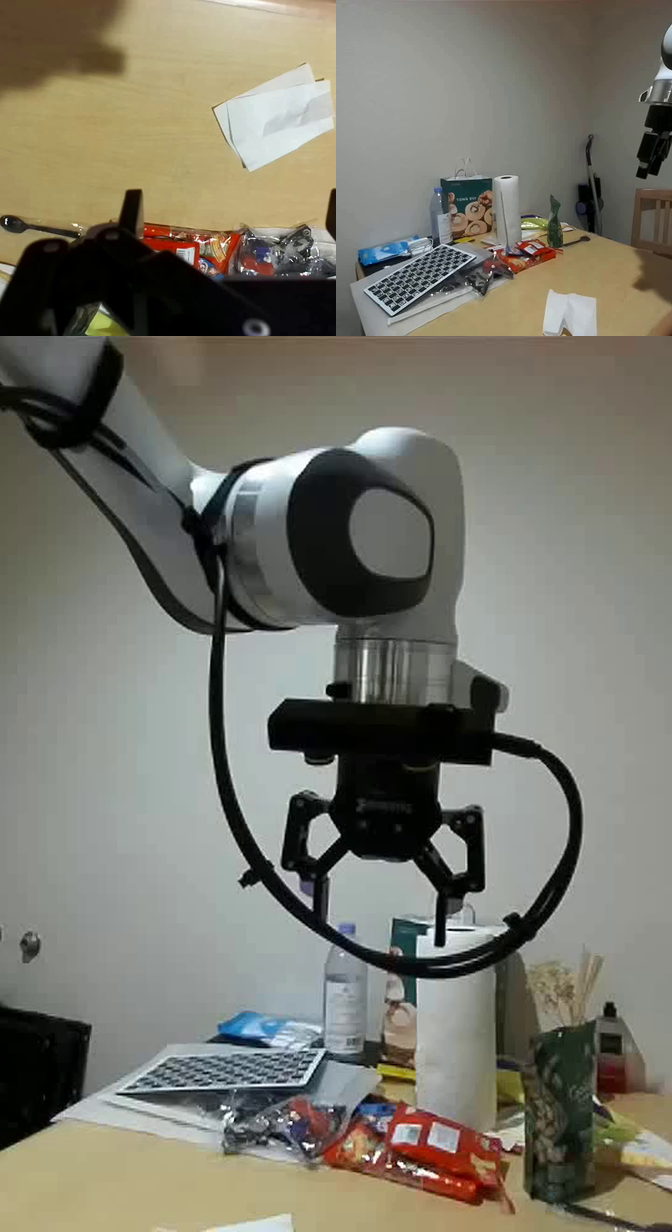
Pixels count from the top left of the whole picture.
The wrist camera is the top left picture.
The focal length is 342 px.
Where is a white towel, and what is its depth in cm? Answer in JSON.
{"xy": [279, 123], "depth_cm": 53.1}
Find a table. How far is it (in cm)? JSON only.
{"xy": [162, 117], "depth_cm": 51.1}
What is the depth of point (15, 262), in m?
0.661
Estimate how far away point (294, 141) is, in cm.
55.2
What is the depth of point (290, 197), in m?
0.616
